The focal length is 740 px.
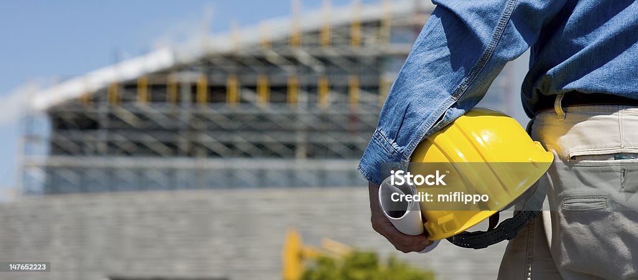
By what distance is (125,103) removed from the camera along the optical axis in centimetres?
2339

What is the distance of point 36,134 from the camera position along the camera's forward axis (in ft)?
75.7

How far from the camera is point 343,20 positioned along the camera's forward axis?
23.7m

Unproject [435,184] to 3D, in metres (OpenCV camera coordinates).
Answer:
(0.21, 0.08, 1.32)

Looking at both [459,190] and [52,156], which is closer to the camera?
[459,190]

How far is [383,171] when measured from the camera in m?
1.33

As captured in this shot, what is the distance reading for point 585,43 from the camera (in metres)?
1.31

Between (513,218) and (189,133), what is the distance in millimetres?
21684

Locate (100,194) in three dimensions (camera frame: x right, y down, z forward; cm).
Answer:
(-509, 128, 1730)

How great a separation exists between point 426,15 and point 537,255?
22.2 metres

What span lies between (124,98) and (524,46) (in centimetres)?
2317

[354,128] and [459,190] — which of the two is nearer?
[459,190]

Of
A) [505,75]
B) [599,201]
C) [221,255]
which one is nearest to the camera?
[599,201]

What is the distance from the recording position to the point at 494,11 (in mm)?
1258

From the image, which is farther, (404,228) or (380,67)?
(380,67)

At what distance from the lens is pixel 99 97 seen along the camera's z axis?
23.5 meters

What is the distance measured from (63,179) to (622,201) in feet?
72.5

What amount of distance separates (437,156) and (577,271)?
1.05 feet

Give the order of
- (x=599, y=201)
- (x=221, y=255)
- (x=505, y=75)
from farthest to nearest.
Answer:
(x=505, y=75), (x=221, y=255), (x=599, y=201)

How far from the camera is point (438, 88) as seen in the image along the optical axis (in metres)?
1.28

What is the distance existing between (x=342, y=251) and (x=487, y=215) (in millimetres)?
13543

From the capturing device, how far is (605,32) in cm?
129

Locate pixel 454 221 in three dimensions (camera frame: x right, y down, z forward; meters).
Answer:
(0.24, 0.15, 1.34)
